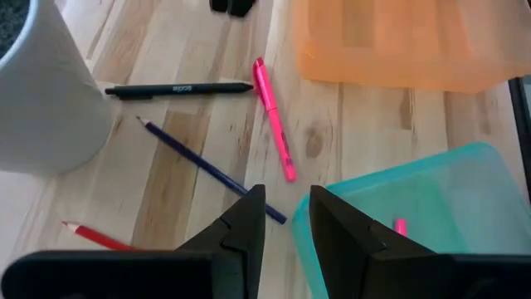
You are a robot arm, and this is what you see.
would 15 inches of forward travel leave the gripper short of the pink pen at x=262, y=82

Nope

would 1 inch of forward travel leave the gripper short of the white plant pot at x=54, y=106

Yep

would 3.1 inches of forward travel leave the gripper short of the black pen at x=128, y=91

Yep

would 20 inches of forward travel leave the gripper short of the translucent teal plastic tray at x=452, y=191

Nope

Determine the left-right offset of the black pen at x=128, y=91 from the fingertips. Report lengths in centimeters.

Left 14.8 centimeters

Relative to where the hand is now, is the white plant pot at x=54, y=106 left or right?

Left

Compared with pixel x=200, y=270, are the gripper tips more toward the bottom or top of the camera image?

Top

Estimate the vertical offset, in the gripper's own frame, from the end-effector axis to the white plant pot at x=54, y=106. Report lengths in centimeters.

Up 2.5 centimeters

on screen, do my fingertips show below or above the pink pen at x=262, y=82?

Below

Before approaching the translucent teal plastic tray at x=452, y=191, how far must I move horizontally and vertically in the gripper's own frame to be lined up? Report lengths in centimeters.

Right 18.9 centimeters; down 8.3 centimeters

